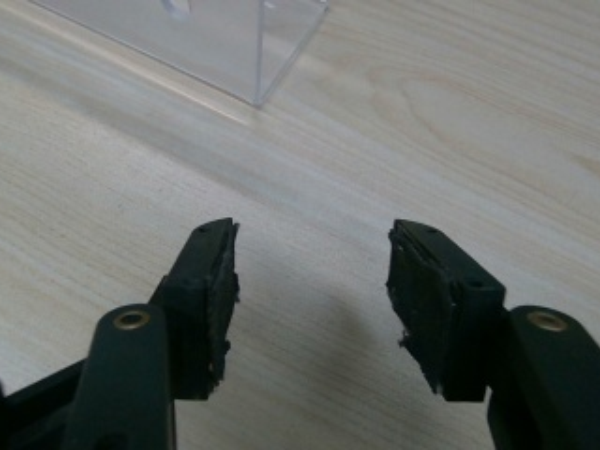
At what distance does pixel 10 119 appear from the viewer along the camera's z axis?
0.134 meters

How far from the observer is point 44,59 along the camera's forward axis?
146mm

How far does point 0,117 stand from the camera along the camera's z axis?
134mm

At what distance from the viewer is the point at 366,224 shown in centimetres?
13.7

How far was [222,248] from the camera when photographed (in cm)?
8.2

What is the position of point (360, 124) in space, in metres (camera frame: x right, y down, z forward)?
(0.022, -0.037, 0.153)

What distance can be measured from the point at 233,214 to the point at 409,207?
0.060 metres

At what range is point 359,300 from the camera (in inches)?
4.97

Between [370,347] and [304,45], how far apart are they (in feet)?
0.388

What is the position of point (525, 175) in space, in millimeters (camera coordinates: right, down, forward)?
(82, -18, 153)

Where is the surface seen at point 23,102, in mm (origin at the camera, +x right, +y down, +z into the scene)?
(-98, -43, 137)

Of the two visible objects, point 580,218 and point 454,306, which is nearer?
point 454,306

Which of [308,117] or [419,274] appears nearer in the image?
[419,274]

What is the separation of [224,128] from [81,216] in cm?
5.6

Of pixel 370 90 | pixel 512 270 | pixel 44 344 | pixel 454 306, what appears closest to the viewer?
pixel 454 306

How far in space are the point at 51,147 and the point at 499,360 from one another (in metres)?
0.141

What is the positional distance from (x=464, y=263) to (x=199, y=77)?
118mm

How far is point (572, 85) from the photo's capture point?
17.5 cm

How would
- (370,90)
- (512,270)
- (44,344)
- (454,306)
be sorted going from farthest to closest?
(370,90) > (512,270) > (44,344) > (454,306)

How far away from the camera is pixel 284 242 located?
13.0 centimetres

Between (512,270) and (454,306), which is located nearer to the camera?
(454,306)

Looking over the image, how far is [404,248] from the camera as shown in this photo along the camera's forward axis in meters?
0.090

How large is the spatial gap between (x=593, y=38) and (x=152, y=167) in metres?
0.198
